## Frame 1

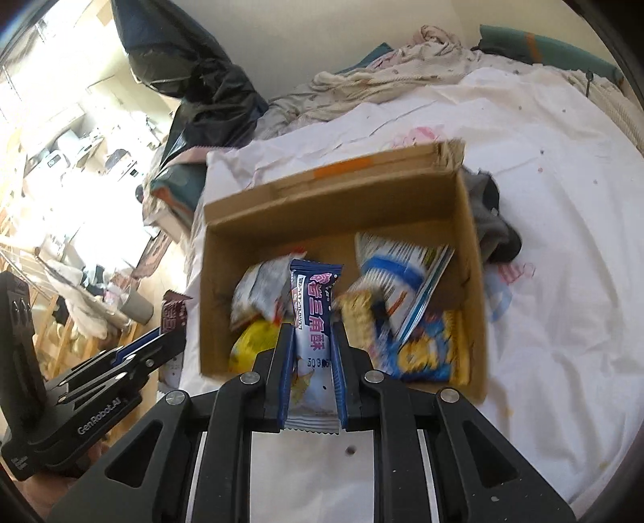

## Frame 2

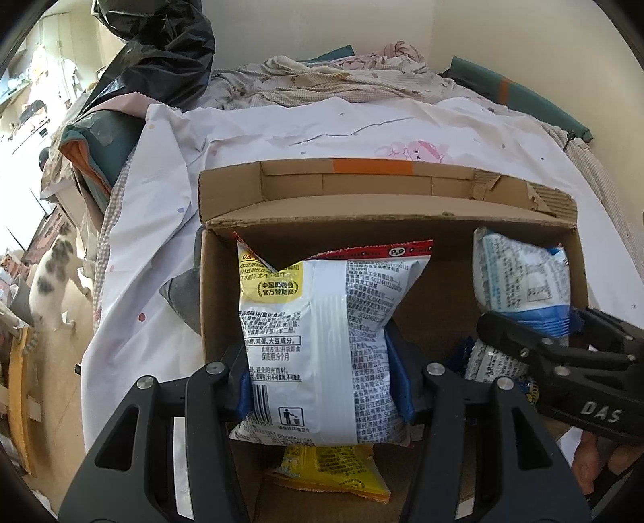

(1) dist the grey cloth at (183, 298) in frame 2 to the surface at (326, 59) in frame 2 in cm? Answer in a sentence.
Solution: That's roughly 150.4 centimetres.
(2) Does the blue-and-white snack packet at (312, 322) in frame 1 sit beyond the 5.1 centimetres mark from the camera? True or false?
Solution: True
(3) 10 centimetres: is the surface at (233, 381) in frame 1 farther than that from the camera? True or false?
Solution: False
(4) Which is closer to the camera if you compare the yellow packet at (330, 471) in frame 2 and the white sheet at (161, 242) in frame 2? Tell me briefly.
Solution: the yellow packet
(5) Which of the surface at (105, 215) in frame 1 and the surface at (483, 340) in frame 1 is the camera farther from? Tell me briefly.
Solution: the surface at (105, 215) in frame 1
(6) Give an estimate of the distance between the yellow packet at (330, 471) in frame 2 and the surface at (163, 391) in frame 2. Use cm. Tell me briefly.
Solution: Roughly 10.7 centimetres.
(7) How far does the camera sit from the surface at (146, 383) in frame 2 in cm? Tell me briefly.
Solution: Approximately 6.0 centimetres.
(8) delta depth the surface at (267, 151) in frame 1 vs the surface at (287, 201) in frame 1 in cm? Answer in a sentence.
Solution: Depth difference is 41.8 centimetres.
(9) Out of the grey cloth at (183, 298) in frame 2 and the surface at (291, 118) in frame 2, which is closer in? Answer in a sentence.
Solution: The grey cloth at (183, 298) in frame 2 is the nearer one.
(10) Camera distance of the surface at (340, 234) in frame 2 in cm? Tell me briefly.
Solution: 13.2 centimetres.
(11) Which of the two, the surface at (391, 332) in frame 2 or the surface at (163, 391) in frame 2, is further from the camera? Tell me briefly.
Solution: The surface at (391, 332) in frame 2, I'd say.
